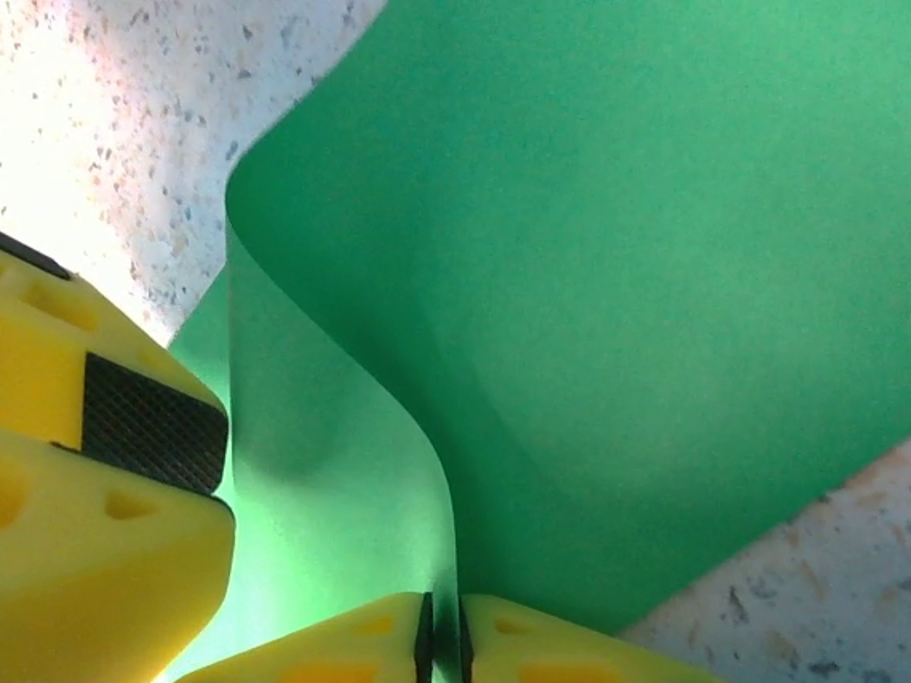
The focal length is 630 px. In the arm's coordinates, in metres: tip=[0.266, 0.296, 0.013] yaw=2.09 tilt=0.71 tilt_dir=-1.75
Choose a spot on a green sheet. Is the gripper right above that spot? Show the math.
Green sheet: pixel (595, 259)
Spot straight below the gripper: (442, 622)
Error right in the picture: about 0.023 m
Error up in the picture: about 0.052 m
Picture right, in the arm's axes = (cos(yaw), sin(yaw)) = (cos(2.09), sin(2.09)) = (-0.496, 0.868)
Picture up, in the arm's axes = (-sin(yaw), cos(yaw)) = (-0.868, -0.496)
Move = error right * picture right + error up * picture up = 0.023 * (-0.496, 0.868) + 0.052 * (-0.868, -0.496) = (-0.057, -0.006) m
Goal = tip + move = (0.266, 0.296) + (-0.057, -0.006) = (0.209, 0.290) m
Distance to move = sqrt((-0.057)^2 + (-0.006)^2) = 0.057 m
Lined up (within 0.02 m)? 0.057 >= 0.02, so no
